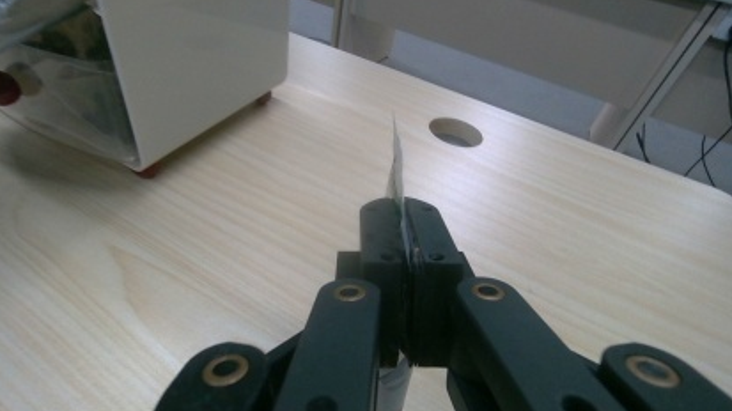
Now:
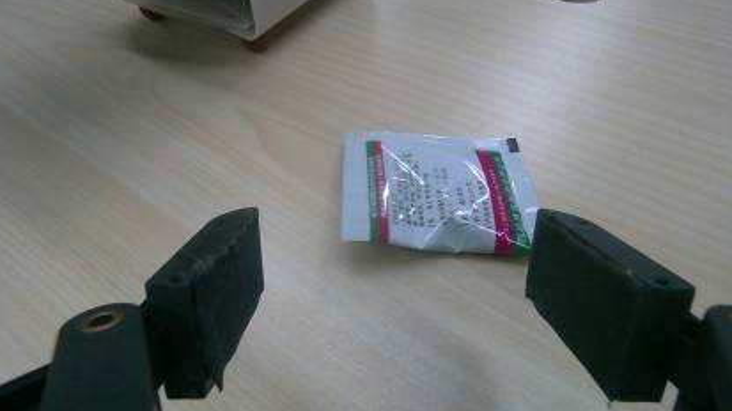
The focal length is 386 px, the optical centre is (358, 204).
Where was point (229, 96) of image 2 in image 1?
[103, 229]
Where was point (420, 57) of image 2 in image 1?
[311, 195]
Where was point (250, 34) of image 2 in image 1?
[137, 166]
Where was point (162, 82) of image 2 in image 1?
[29, 206]
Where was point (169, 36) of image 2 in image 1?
[53, 149]
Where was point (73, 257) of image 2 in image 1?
out of view
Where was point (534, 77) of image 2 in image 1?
hidden
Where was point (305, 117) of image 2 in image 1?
[180, 260]
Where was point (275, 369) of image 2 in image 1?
out of view
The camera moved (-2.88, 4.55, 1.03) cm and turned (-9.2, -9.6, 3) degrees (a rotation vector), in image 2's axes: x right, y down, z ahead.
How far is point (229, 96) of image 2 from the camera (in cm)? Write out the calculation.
Match in image 1: (103, 229)
Lens distortion: small
Corrected for the turn = (103, 229) rotated by (9.2, 9.6, -3) degrees = (187, 178)
Disparity in y = 178 - 96 = 82 px
Pixels from centre = 178 - 204 = -26 px
Depth = (focal length * move down - pixels from centre * move ahead) / disparity = (386 * 4.55 - (-26) * 1.03) / 82 = (1756.3 - (-26.78)) / 82 = 1783.08 / 82 = 21.7 cm
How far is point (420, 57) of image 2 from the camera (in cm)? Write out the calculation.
Match in image 1: (311, 195)
Lens distortion: small
Corrected for the turn = (311, 195) rotated by (9.2, 9.6, -3) degrees = (374, 133)
Disparity in y = 133 - 57 = 76 px
Pixels from centre = 133 - 204 = -71 px
Depth = (focal length * move down - pixels from centre * move ahead) / disparity = (386 * 4.55 - (-71) * 1.03) / 76 = (1756.3 - (-73.13)) / 76 = 1829.43 / 76 = 24.1 cm
